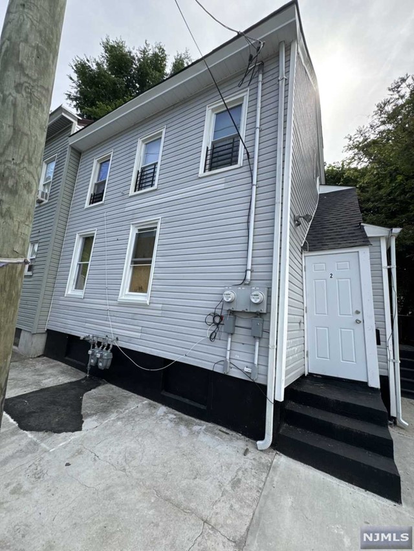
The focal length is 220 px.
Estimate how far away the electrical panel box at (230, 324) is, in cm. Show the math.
Edges: (230, 313), (228, 334)
True size ≈ 30.9 cm
Size in the image = sqrt((230 - 228)^2 + (334 - 313)^2) = 21 px
Distance from the camera = focal length * true size / size in the image = 220 * 30.9 / 21 = 323.7 cm
